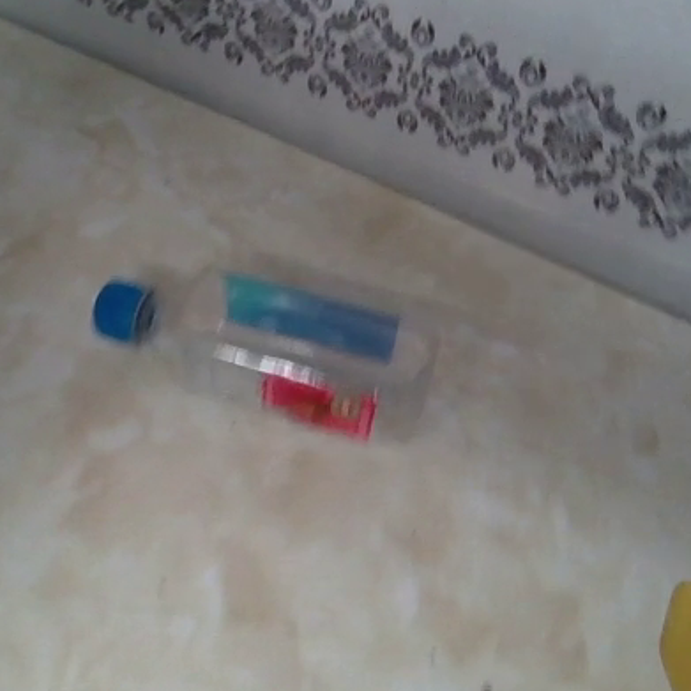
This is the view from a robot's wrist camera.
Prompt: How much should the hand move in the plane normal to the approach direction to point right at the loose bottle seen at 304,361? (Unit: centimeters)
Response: Left: 0.6 centimeters, down: 6.9 centimeters.

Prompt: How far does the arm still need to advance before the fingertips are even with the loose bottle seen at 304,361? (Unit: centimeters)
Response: 21.8 centimeters.

